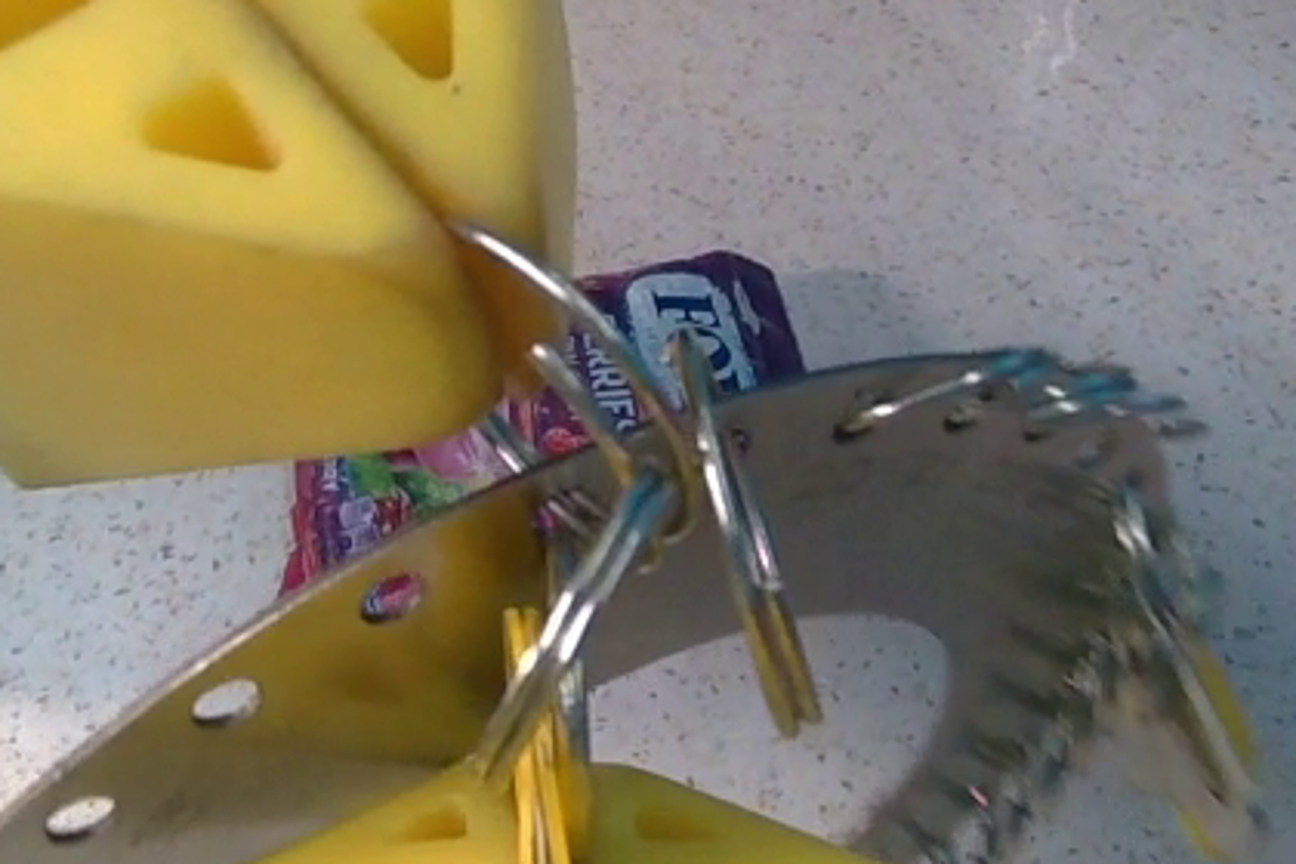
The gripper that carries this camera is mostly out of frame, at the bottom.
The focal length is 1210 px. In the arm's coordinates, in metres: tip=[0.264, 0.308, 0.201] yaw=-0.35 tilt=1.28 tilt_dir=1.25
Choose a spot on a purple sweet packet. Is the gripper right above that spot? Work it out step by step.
Purple sweet packet: pixel (723, 297)
Spot straight below the gripper: (556, 828)
Offset right in the image: about 0.041 m
Offset up in the image: about 0.255 m
Image right, in the arm's axes = (cos(yaw), sin(yaw)) = (cos(-0.35), sin(-0.35)) = (0.939, -0.343)
Image up, in the arm's axes = (-sin(yaw), cos(yaw)) = (0.343, 0.939)
Move = offset right * image right + offset up * image up = 0.041 * (0.939, -0.343) + 0.255 * (0.343, 0.939) = (0.126, 0.225) m
Goal = tip + move = (0.264, 0.308) + (0.126, 0.225) = (0.390, 0.533) m
Distance to move = sqrt(0.126^2 + 0.225^2) = 0.258 m
Lined up (within 0.02 m)? 0.258 >= 0.02, so no
